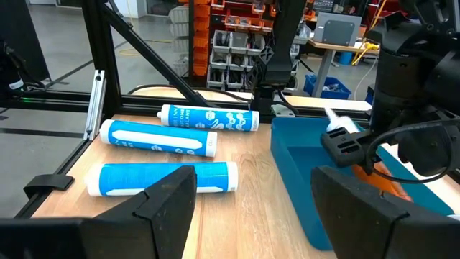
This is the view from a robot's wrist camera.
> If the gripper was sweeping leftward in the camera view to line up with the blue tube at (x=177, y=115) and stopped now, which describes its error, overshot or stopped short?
stopped short
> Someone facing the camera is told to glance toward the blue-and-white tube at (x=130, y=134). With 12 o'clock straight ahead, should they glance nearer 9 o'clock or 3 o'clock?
3 o'clock
